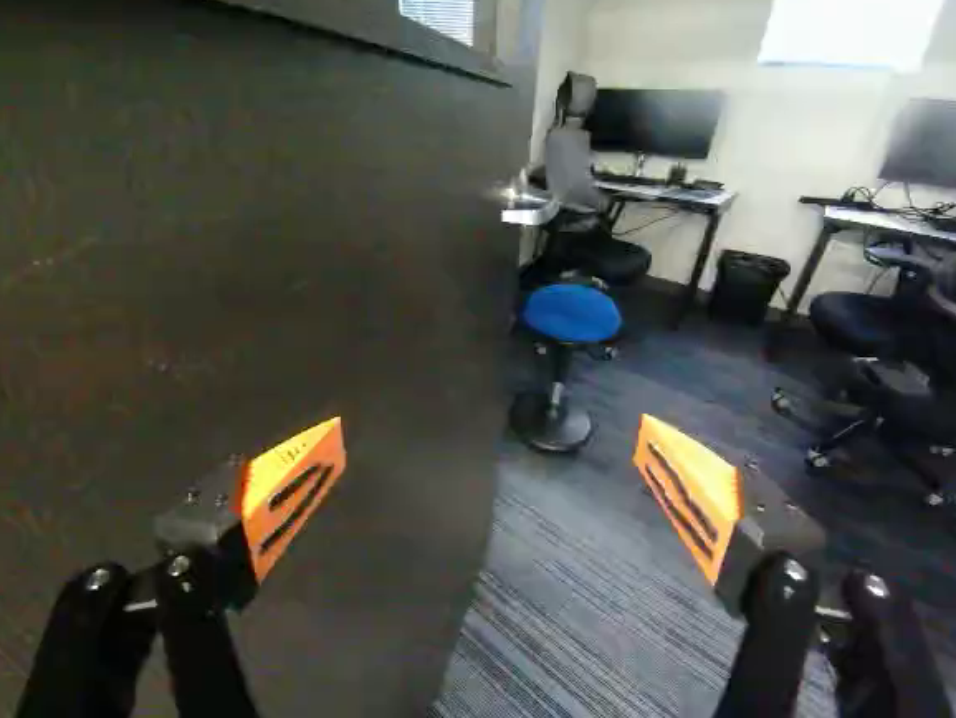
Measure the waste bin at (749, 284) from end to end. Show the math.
Real size ≈ 41.8 cm
Edges: (741, 322), (756, 255)
Apparent size = √((756 − 741)² + (322 − 255)²) = 69 px
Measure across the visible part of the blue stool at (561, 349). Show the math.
Real size ≈ 60.3 cm
Edges: (535, 447), (580, 284)
Apparent size = √((580 − 535)² + (447 − 284)²) = 169 px
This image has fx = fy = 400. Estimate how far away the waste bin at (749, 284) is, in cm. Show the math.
Depth = focal length × real size ÷ apparent size = 400 × 41.8 ÷ 69 = 242.3 cm
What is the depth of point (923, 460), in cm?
146.3
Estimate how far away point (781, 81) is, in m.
2.13
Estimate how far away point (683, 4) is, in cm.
226.7
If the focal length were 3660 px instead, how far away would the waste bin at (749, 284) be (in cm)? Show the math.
Depth = focal length × real size ÷ apparent size = 3660 × 41.8 ÷ 69 = 2217.2 cm
